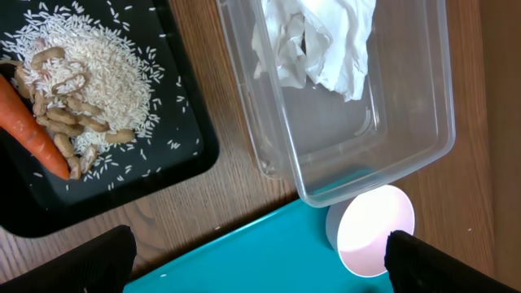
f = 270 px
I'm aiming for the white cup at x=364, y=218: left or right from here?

Right

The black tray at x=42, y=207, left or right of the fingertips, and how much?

0.207 m to the left

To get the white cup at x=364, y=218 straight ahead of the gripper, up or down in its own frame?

Down

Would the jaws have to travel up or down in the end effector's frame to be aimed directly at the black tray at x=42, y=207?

Down

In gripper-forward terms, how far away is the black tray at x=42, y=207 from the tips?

Around 0.126 m

